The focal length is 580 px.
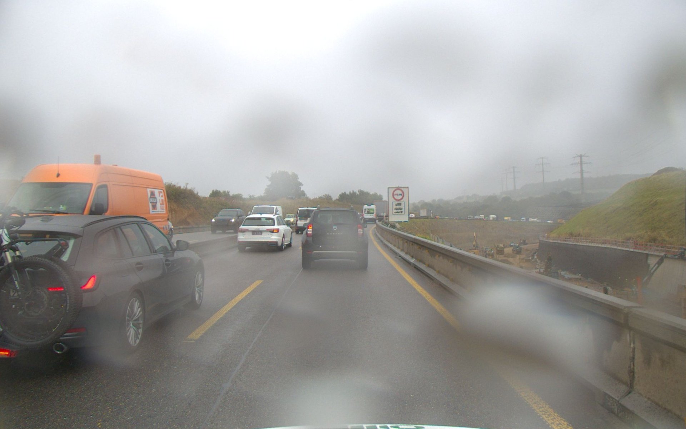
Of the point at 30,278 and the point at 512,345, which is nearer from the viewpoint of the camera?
the point at 30,278

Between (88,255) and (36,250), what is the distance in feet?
1.93

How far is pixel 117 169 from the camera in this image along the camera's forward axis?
14852 mm

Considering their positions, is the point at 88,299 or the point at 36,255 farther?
the point at 88,299

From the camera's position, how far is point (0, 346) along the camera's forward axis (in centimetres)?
449

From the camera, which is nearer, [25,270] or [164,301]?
[25,270]

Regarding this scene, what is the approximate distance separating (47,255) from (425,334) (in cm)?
3035

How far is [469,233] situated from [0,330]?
31.0m

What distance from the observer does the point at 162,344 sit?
6.47 meters

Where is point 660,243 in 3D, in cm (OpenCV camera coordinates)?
(4033, 398, 7457)

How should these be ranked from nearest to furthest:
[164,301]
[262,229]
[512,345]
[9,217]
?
[9,217]
[512,345]
[164,301]
[262,229]

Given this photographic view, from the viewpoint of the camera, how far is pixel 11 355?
448 centimetres

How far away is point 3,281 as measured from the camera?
457 cm

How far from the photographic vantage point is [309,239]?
1490 centimetres

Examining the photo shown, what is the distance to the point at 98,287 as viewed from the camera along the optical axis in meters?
5.42

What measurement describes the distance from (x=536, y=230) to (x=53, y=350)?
5057mm

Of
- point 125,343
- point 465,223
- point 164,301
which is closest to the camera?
point 125,343

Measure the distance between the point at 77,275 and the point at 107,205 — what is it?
34.3ft

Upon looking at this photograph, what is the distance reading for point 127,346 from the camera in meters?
5.58

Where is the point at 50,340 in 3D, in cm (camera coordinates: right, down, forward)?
(-253, 105, 489)

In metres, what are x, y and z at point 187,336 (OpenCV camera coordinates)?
(-1.93, 1.44, 6.92)

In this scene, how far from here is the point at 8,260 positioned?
4.57 metres

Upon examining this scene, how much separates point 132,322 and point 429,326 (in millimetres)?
29770
